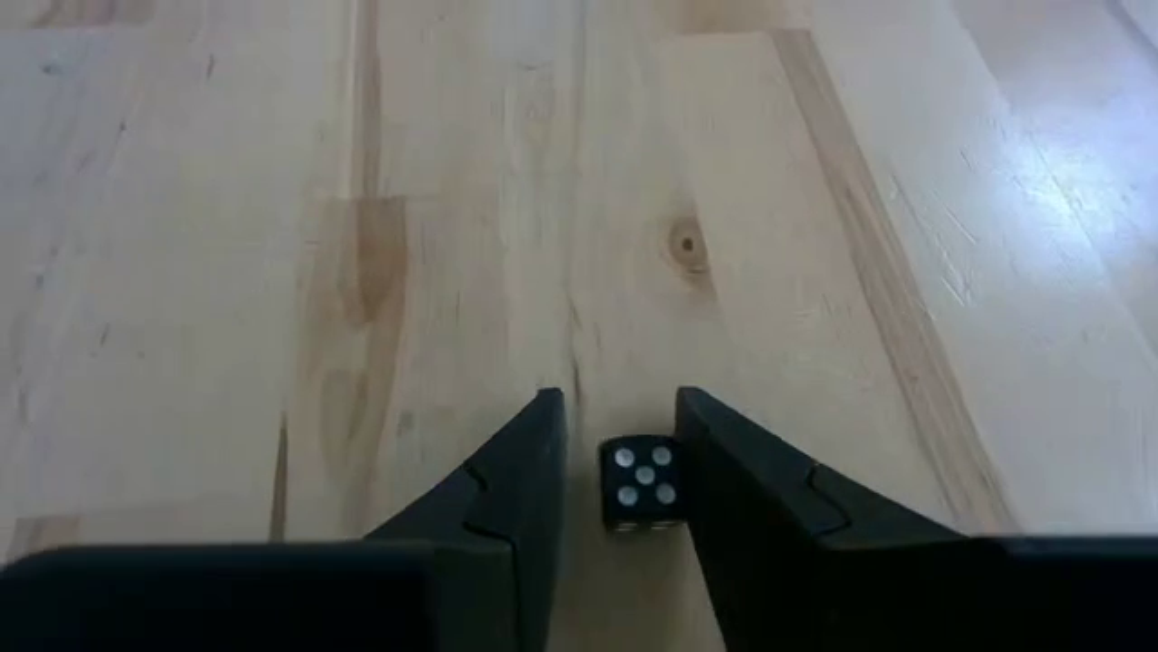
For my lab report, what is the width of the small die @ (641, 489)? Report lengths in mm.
13 millimeters

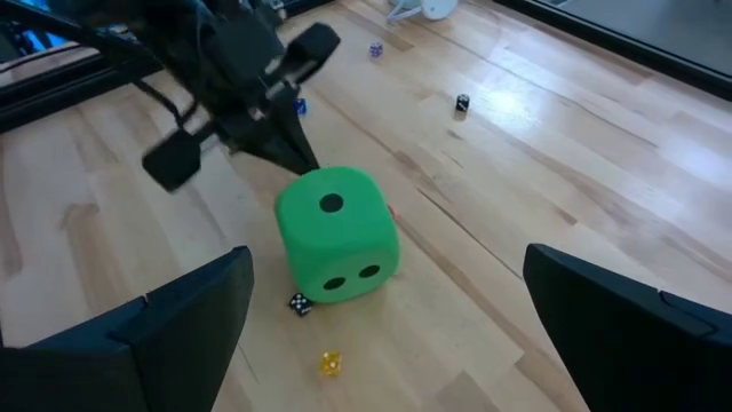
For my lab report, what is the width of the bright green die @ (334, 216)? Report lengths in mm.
74 millimeters

